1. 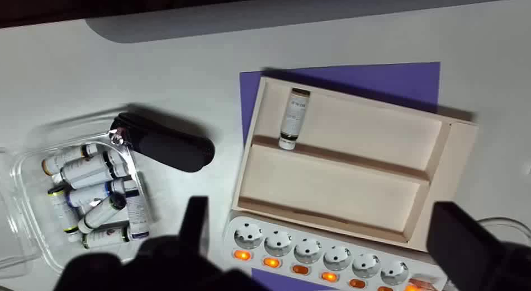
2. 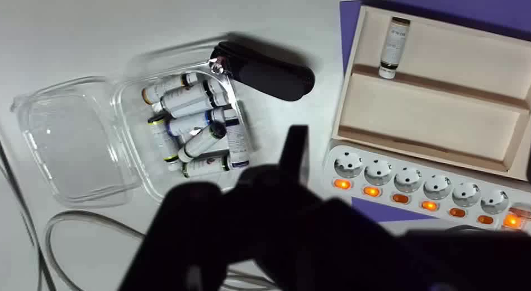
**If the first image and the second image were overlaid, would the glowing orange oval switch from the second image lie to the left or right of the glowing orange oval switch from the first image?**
right

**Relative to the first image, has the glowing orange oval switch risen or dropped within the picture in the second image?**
risen

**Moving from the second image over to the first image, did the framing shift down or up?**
up

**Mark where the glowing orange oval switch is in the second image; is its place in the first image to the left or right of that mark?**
left

